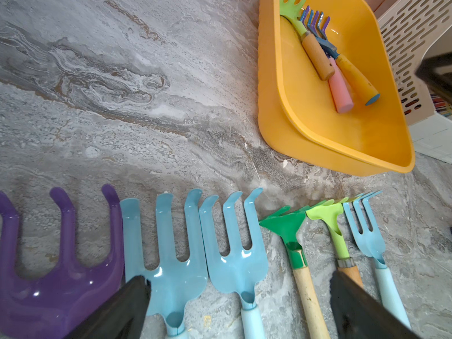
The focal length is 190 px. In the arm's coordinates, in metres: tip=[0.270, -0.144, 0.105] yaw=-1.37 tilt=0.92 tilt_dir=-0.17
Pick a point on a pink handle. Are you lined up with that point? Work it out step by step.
Pink handle: pixel (338, 86)
Going straight down, the gripper lands at: (197, 268)
Offset right in the picture ≈ 0.224 m
Offset up in the picture ≈ 0.264 m
Picture right, in the arm's axes = (cos(yaw), sin(yaw)) = (cos(-1.37), sin(-1.37)) = (0.199, -0.980)
Picture up, in the arm's axes = (-sin(yaw), cos(yaw)) = (0.980, 0.199)
Move = offset right * picture right + offset up * picture up = 0.224 * (0.199, -0.980) + 0.264 * (0.980, 0.199) = (0.303, -0.167) m
New position = tip + move = (0.270, -0.144) + (0.303, -0.167) = (0.573, -0.311) m
Length of the move = sqrt(0.303^2 + (-0.167)^2) = 0.346 m
Lined up (within 0.02 m)? 0.346 >= 0.02, so no
